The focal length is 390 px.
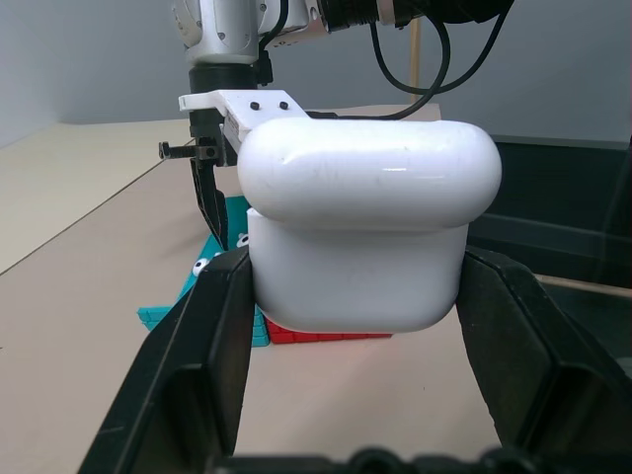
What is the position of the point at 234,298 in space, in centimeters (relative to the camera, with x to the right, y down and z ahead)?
(-1.6, 1.2, 7.6)

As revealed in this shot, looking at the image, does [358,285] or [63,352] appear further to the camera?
[63,352]

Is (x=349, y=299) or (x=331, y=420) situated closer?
(x=349, y=299)

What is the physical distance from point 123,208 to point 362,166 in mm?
408

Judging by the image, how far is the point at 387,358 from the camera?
20.8 cm

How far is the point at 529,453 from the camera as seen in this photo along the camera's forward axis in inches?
2.59

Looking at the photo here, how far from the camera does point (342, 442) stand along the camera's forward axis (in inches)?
6.69

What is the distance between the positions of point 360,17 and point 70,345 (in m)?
0.301

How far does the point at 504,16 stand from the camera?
30.3cm

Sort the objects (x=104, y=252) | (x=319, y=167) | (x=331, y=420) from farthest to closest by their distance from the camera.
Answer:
(x=104, y=252) → (x=331, y=420) → (x=319, y=167)

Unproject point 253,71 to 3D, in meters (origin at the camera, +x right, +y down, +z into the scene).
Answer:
(-0.044, -0.121, 0.276)

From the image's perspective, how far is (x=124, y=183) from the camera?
48.1 centimetres

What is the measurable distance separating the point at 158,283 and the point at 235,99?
0.488 feet

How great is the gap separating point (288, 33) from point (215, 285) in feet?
0.883

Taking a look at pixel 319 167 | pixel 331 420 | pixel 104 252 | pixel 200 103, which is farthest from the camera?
pixel 104 252

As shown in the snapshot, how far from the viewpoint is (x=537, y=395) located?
0.062m

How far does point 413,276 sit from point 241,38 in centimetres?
23.5

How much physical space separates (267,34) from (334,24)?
0.167 feet

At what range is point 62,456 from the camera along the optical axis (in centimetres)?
17.8

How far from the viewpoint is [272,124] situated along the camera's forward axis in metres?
0.073

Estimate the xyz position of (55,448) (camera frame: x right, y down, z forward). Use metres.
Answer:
(-0.123, 0.100, 0.182)

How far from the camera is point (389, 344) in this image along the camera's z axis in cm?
21.7

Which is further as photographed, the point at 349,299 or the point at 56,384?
the point at 56,384
